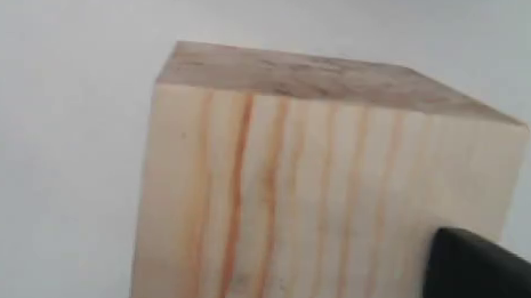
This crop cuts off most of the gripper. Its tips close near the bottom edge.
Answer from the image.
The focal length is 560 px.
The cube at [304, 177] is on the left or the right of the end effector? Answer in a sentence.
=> The cube at [304, 177] is positioned to the gripper's right.
